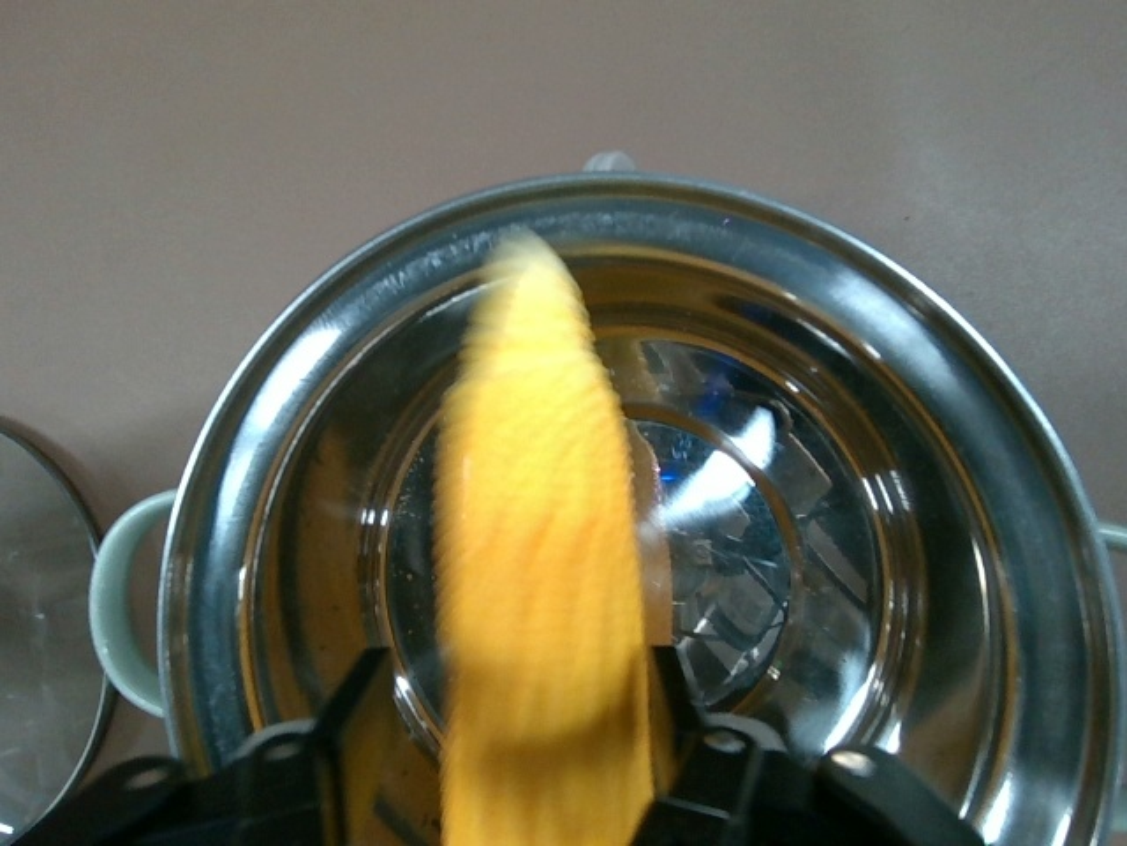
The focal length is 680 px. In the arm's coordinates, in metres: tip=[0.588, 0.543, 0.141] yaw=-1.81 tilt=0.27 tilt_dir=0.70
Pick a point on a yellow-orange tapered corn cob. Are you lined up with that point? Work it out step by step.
Yellow-orange tapered corn cob: pixel (527, 582)
Going straight down, the gripper lands at: (522, 674)
Error right in the image: about 0.001 m
Error up in the image: about 0.022 m
Image right, in the arm's axes = (cos(yaw), sin(yaw)) = (cos(-1.81), sin(-1.81)) = (-0.237, -0.972)
Image up, in the arm's axes = (-sin(yaw), cos(yaw)) = (0.972, -0.237)
Move = error right * image right + error up * image up = 0.001 * (-0.237, -0.972) + 0.022 * (0.972, -0.237) = (0.021, -0.006) m
New position = tip + move = (0.588, 0.543) + (0.021, -0.006) = (0.609, 0.537) m
Distance to move = sqrt(0.021^2 + (-0.006)^2) = 0.022 m
Lined up (within 0.02 m)? 0.022 >= 0.02, so no
